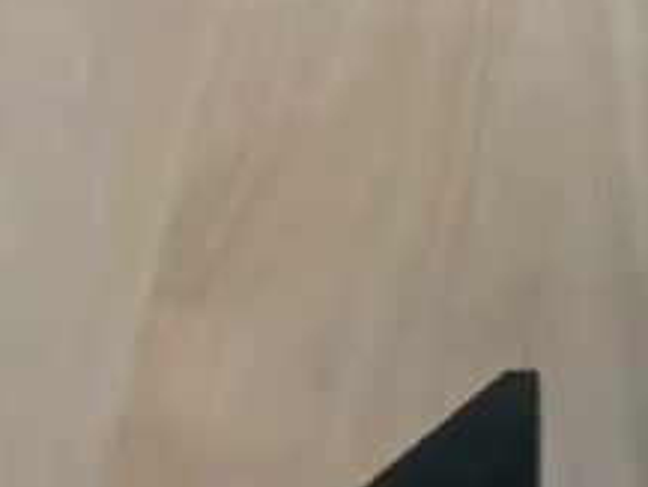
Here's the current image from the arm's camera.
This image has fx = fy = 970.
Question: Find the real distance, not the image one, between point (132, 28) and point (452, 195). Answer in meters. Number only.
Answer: 0.063

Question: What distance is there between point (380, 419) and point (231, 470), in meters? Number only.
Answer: 0.021

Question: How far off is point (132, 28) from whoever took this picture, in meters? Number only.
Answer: 0.176

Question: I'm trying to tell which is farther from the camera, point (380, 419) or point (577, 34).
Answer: point (577, 34)

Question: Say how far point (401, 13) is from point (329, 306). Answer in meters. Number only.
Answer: 0.056

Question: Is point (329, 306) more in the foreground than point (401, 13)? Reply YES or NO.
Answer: YES

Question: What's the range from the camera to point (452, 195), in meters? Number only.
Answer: 0.152

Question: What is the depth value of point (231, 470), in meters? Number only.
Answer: 0.137

